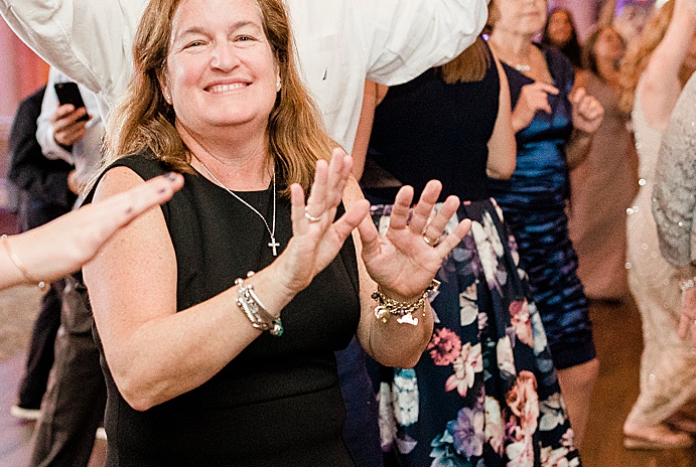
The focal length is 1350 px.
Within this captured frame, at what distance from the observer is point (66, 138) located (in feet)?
11.8

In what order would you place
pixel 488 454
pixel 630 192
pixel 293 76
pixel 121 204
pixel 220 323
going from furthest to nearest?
pixel 630 192
pixel 488 454
pixel 293 76
pixel 220 323
pixel 121 204

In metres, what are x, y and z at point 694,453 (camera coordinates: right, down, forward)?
(1.19, 0.76, 4.71)

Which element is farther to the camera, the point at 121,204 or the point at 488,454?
the point at 488,454

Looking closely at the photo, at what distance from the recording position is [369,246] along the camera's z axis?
5.71 feet

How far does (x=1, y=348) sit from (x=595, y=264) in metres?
3.25

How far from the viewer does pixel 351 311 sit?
182 centimetres

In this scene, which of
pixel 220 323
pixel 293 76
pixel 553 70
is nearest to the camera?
pixel 220 323

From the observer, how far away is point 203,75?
177cm

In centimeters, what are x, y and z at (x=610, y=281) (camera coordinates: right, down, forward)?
(145, 27, 756)

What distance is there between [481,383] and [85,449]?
50.6 inches

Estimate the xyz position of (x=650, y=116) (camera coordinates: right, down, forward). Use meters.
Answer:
(0.91, -0.35, 4.16)

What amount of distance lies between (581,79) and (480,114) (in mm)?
3637

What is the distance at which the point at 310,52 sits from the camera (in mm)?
2346

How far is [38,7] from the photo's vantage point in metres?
2.11

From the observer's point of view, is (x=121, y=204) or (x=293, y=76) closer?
(x=121, y=204)

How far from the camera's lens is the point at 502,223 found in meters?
3.02

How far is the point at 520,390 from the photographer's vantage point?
9.63 feet

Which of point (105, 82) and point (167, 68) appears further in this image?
point (105, 82)

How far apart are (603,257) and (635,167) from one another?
1.80 ft

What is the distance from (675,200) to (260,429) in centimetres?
141

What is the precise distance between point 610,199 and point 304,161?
5750 mm

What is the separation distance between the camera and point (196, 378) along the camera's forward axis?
1594 millimetres
